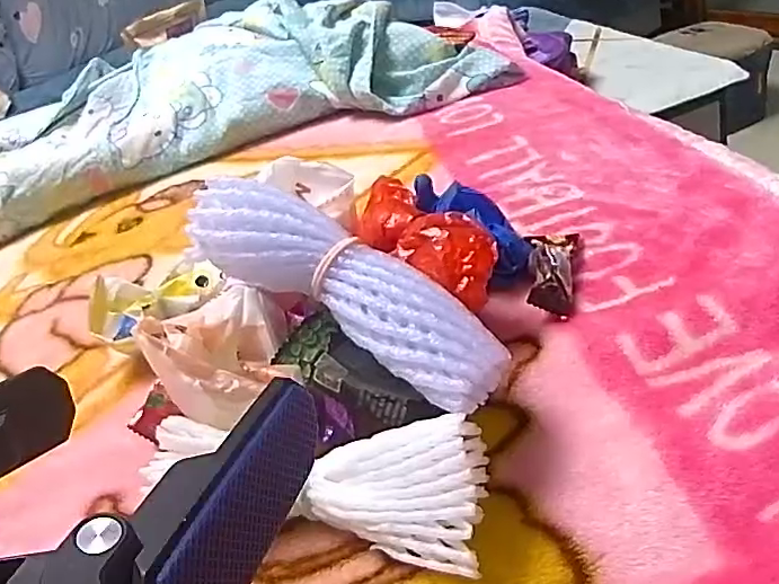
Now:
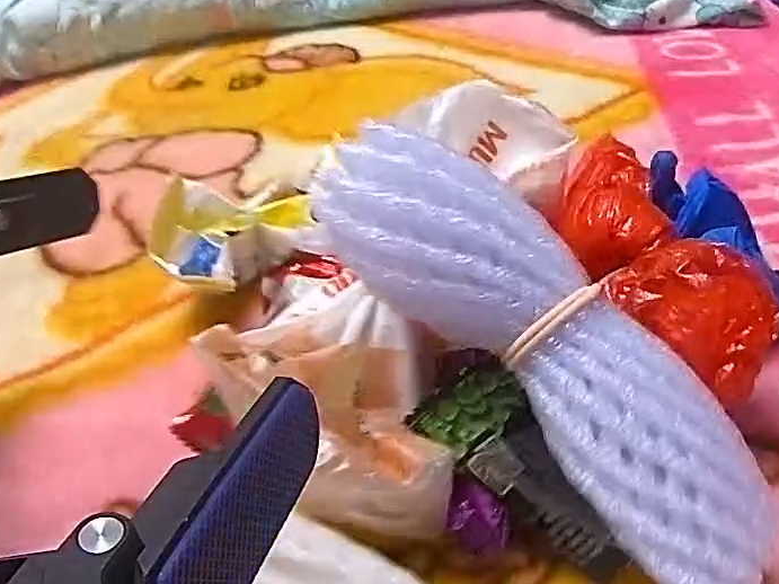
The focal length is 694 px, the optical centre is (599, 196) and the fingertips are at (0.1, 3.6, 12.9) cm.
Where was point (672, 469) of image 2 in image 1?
[411, 319]
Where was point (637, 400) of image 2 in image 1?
[385, 288]
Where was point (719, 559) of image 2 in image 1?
[448, 364]
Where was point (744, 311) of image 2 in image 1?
[465, 243]
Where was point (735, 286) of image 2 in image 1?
[457, 231]
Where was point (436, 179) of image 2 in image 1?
[253, 197]
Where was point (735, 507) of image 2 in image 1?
[458, 337]
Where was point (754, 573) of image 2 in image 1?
[479, 374]
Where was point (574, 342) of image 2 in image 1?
[345, 266]
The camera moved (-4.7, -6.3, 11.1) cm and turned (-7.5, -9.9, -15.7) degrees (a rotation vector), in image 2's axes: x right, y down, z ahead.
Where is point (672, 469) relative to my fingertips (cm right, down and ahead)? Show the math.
In image 1: (411, 319)
Lens distortion: noticeable, but triangulation still works here
With the camera's turn undone = (411, 319) rotated by (7.5, 9.9, 15.7) degrees = (522, 188)
Shift in y = 188 - 469 = -281 px
Pixels from centre = 188 - 196 = -8 px
Depth = (focal length · move down - pixels from centre · move ahead) / shift = (694 · (-6.3) - (-8) · 11.1) / (-281) = (-4372.2 - (-88.8)) / (-281) = -4283.4 / (-281) = 15.2 cm
Right of the camera ≈ 1.7 cm
Down from the camera ≈ 6.4 cm
Offset = (right, down, depth) - fingertips = (1.7, 6.4, 15.2) - (0.1, 3.6, 12.9) = (1.6, 2.8, 2.3) cm
If I closed now, would that point be between the fingertips? no
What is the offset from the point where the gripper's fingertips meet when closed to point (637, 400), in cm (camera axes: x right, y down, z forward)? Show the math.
In image 1: (385, 288)
Lens distortion: small
With the camera's turn undone = (385, 288) rotated by (7.5, 9.9, 15.7) degrees = (506, 153)
Shift in y = 153 - 400 = -247 px
Pixels from centre = 153 - 196 = -43 px
Depth = (focal length · move down - pixels from centre · move ahead) / shift = (694 · (-6.3) - (-43) · 11.1) / (-247) = (-4372.2 - (-477.3)) / (-247) = -3894.9 / (-247) = 15.8 cm
Right of the camera ≈ 0.9 cm
Down from the camera ≈ 4.8 cm
Offset = (right, down, depth) - fingertips = (0.9, 4.8, 15.8) - (0.1, 3.6, 12.9) = (0.8, 1.2, 2.9) cm
If I closed now, would that point be between the fingertips? no
